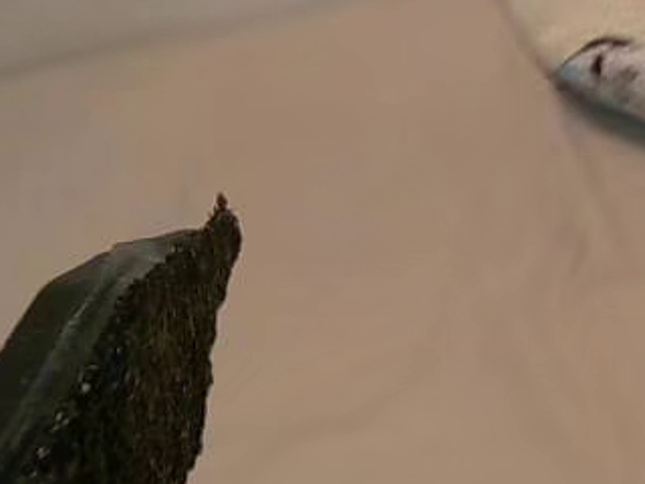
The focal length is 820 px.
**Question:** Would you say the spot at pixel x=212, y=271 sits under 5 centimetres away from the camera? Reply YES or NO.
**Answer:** NO.

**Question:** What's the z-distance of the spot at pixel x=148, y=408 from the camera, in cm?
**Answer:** 8.1 centimetres.

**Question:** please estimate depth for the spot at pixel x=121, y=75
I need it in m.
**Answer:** 0.907 metres.

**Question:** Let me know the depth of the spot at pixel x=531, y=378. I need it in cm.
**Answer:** 49.0 centimetres.

